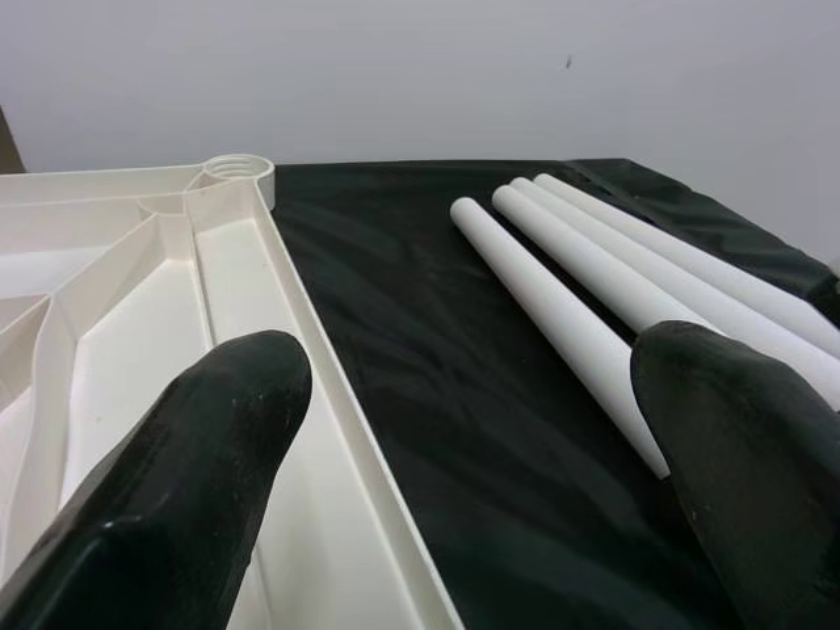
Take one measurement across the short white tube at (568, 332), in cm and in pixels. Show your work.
Physical size ≈ 2.7 cm
Edge pixels: (552, 345), (592, 313)
Size in the image = √((592 − 552)² + (345 − 313)²) = 51 px
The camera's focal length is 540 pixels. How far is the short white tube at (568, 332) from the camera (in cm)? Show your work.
Distance from the camera = focal length × physical size / size in the image = 540 × 2.7 / 51 = 28.6 cm
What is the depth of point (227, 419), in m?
0.070
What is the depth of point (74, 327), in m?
0.250
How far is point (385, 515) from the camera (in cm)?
18.4
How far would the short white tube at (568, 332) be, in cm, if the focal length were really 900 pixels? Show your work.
Distance from the camera = focal length × physical size / size in the image = 900 × 2.7 / 51 = 47.6 cm
